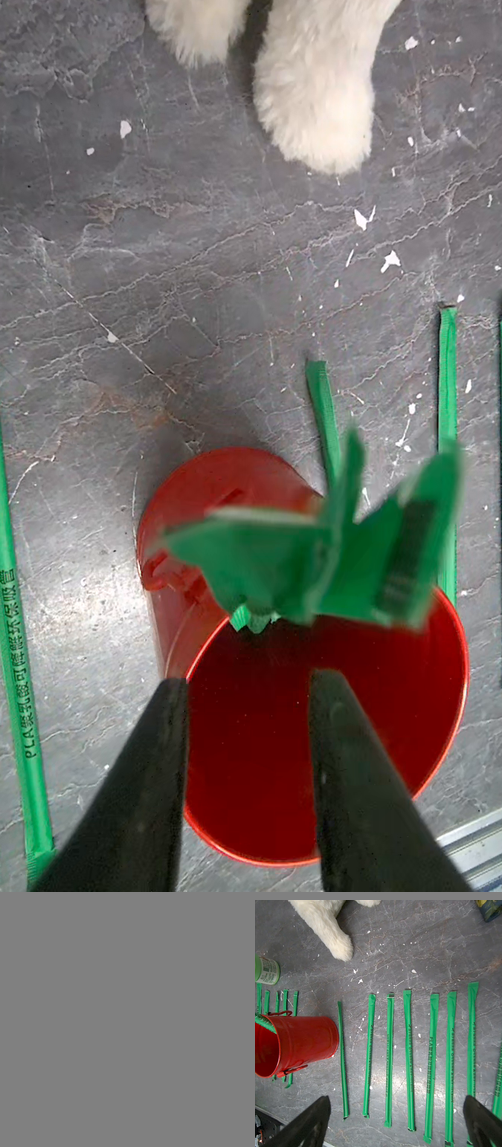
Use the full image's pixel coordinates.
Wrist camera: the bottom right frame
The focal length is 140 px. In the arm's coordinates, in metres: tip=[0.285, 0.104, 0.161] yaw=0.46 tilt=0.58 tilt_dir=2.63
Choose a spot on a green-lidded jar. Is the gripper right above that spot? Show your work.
Green-lidded jar: at (259, 967)
Spot straight below the gripper: (430, 1056)
Error right in the picture ≈ -0.394 m
Error up in the picture ≈ 0.174 m
Picture right, in the arm's axes = (cos(yaw), sin(yaw)) = (cos(0.46), sin(0.46)) = (0.896, 0.444)
Picture up, in the arm's axes = (-sin(yaw), cos(yaw)) = (-0.444, 0.896)
Move = error right × picture right + error up × picture up = -0.394 × (0.896, 0.444) + 0.174 × (-0.444, 0.896) = (-0.430, -0.019) m
New position = tip + move = (0.285, 0.104) + (-0.430, -0.019) = (-0.145, 0.085) m
Length of the move = √((-0.430)² + (-0.019)²) = 0.430 m
Lined up (within 0.02 m)? 0.430 ≥ 0.02, so no
